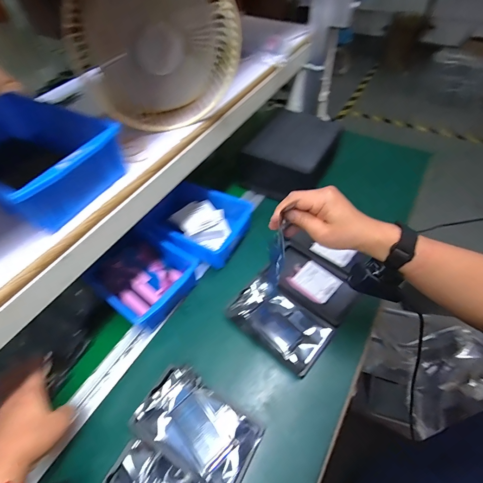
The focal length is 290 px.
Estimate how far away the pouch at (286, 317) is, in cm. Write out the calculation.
Edge pixels: (242, 290), (318, 358)
Physical size ≈ 16.6 cm
Size in pixels = √((318 − 242)² + (358 − 290)²) = 102 px
Distance from the camera = focal length × physical size ÷ size in pixels = 290 × 16.6 ÷ 102 = 47.2 cm
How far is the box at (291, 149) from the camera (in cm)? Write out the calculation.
Edge pixels: (305, 113), (270, 198)
Physical size ≈ 21.0 cm
Size in pixels = √((305 − 270)² + (198 − 113)²) = 92 px
Distance from the camera = focal length × physical size ÷ size in pixels = 290 × 21.0 ÷ 92 = 66.2 cm
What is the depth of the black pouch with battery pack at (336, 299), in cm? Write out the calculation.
Edge pixels: (285, 254), (355, 302)
Physical size ≈ 15.1 cm
Size in pixels = √((355 − 285)² + (302 − 254)²) = 85 px
Distance from the camera = focal length × physical size ÷ size in pixels = 290 × 15.1 ÷ 85 = 51.5 cm
